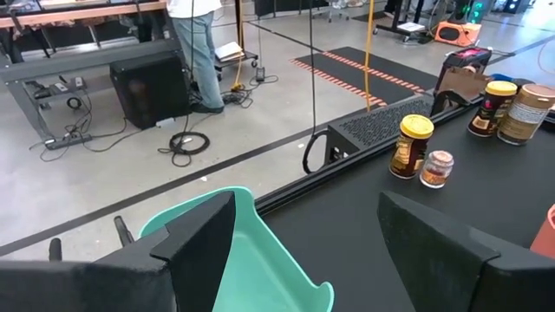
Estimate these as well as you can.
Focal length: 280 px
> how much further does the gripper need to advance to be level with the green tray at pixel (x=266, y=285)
Estimated 17.9 cm.
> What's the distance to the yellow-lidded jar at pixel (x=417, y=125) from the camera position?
The camera is 45.5 cm from the yellow-lidded jar at pixel (x=417, y=125).
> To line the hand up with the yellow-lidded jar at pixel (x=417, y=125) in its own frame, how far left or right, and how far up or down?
The in-plane displacement from the gripper axis to the yellow-lidded jar at pixel (x=417, y=125) amounts to 21.2 cm right and 4.8 cm down.
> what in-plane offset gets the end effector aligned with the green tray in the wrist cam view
Jog 2.7 cm left and 21.4 cm down.
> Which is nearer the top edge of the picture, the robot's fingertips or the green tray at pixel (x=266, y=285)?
The robot's fingertips are closer to the top edge than the green tray at pixel (x=266, y=285).
